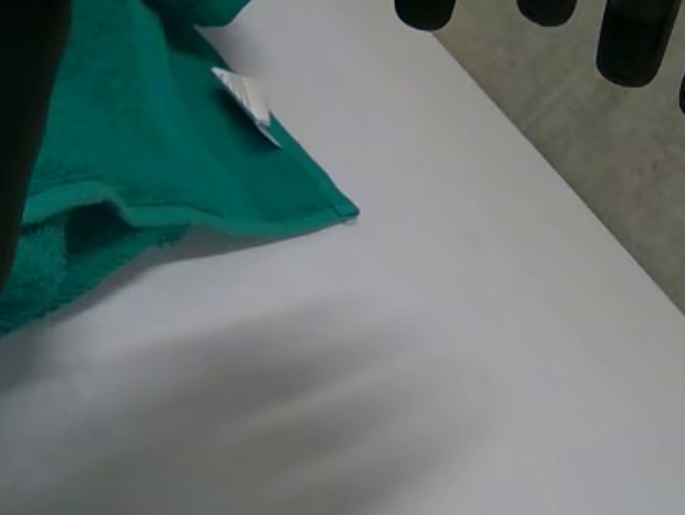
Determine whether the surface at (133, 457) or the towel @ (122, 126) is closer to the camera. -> the surface at (133, 457)
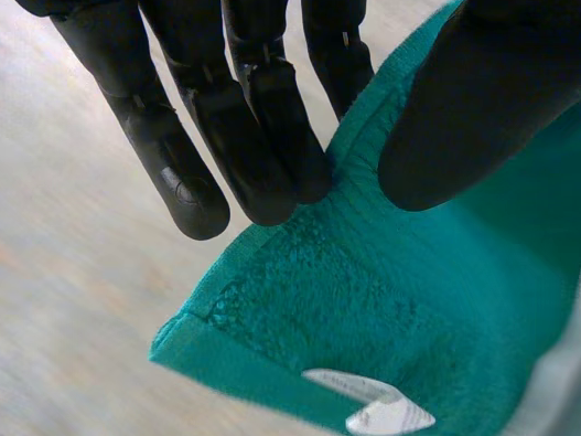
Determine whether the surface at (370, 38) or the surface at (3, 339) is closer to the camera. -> the surface at (3, 339)
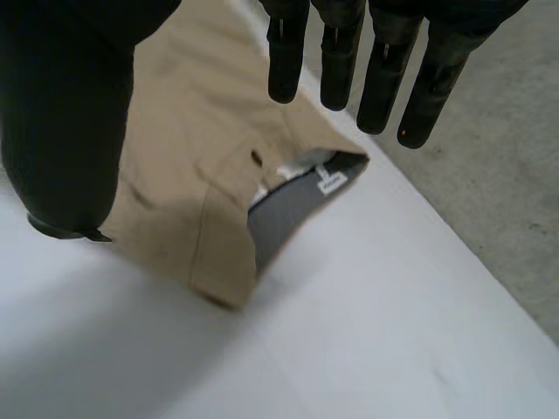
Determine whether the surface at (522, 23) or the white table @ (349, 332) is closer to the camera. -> the white table @ (349, 332)
